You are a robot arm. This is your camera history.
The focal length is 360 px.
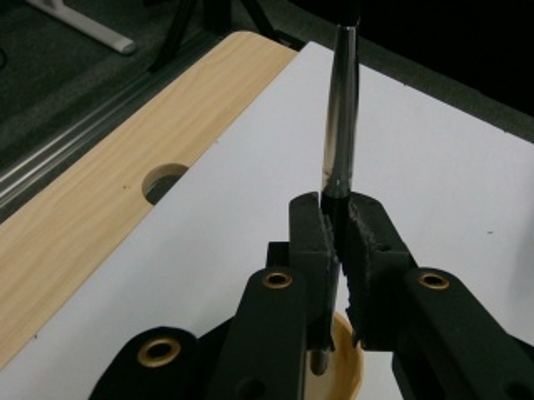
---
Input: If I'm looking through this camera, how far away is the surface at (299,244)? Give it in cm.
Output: 8.3 centimeters
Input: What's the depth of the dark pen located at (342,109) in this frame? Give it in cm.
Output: 9.1 centimeters
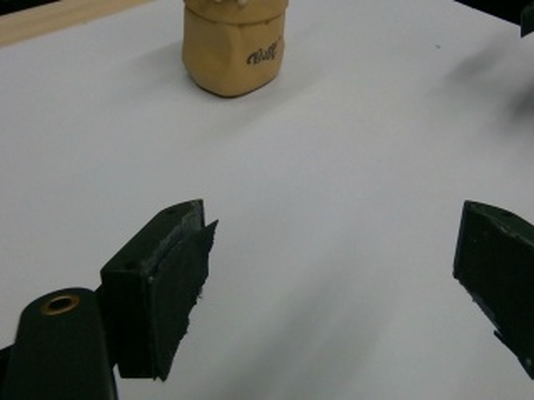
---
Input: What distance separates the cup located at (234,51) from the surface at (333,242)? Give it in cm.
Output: 15.6 centimeters
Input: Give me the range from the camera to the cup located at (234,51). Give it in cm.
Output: 26.6 centimeters
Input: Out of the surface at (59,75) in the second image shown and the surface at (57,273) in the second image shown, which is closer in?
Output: the surface at (57,273) in the second image shown
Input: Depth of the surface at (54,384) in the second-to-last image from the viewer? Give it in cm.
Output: 23.2 centimeters
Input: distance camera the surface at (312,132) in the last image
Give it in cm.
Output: 28.0 centimeters
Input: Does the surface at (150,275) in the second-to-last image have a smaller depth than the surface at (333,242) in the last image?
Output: no
